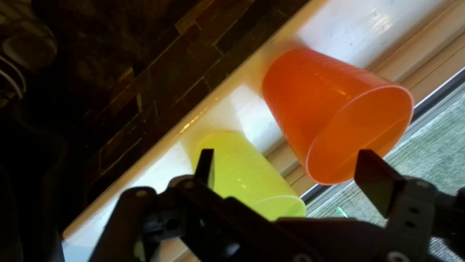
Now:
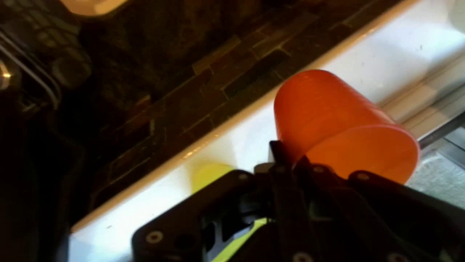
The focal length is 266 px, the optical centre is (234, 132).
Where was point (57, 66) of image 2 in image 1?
[8, 45]
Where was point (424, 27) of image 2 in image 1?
out of view
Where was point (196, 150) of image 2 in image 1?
[193, 121]
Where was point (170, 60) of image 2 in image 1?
[149, 22]
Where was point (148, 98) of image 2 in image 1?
[131, 71]
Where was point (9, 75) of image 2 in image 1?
out of view
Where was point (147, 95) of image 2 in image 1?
[129, 67]
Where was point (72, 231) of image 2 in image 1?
[64, 237]
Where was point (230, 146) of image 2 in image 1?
[234, 108]
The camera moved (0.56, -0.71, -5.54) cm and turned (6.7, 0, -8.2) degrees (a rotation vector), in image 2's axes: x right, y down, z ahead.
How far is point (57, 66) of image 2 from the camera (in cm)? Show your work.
Same point in image 1: (8, 45)
Lens distortion: small
With the camera's turn undone = (8, 45) rotated by (-6.7, 0, 8.2) degrees = (28, 48)
Disparity in x = 28 - 57 = -29 px
Pixels from centre = 28 - 234 = -206 px
Depth = (focal length × move right - pixels from centre × move ahead) / disparity = (266 × 0.56 - (-206) × (-5.54)) / (-29) = (148.96 - 1141.24) / (-29) = -992.28 / (-29) = 34.2 cm
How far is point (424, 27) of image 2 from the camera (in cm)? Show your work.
Same point in image 1: out of view, so can't triangulate
Depth ≈ 26.8 cm
